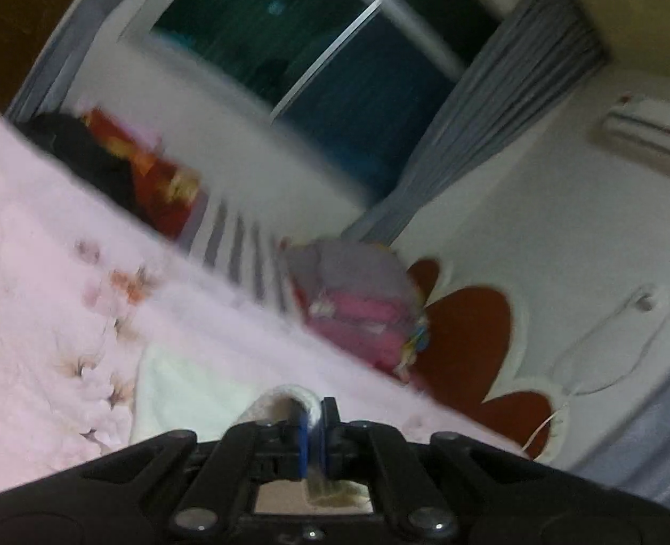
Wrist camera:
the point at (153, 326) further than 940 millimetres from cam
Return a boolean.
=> False
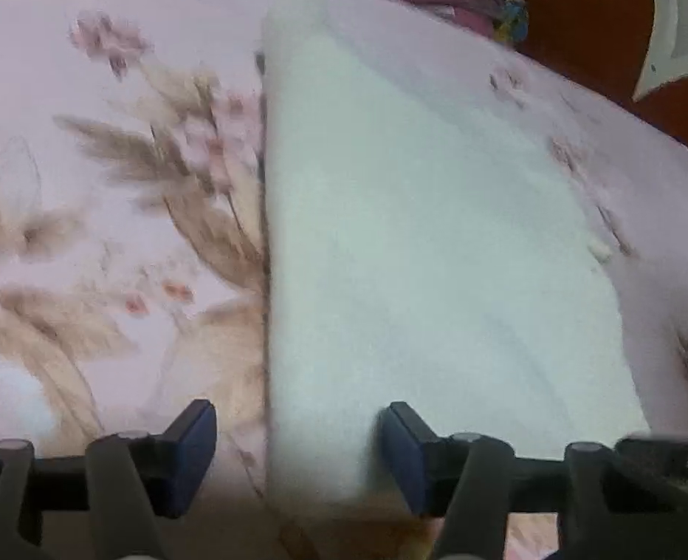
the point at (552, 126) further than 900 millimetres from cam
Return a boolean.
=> False
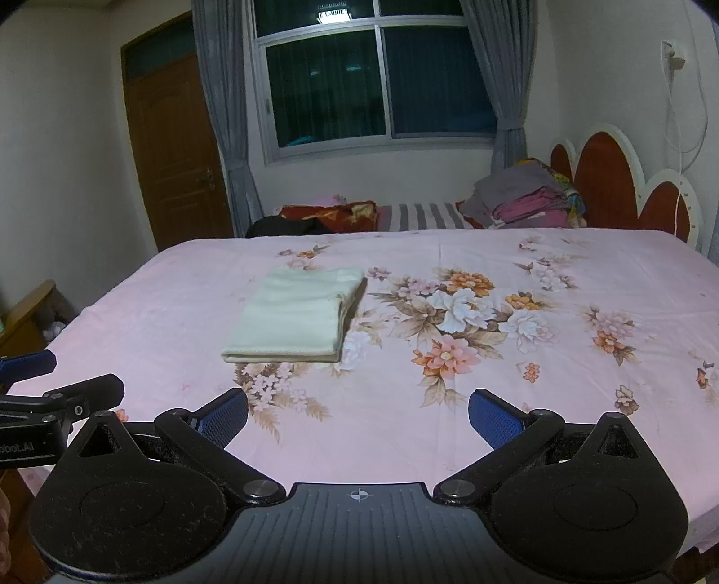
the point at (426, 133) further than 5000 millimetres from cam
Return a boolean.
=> False
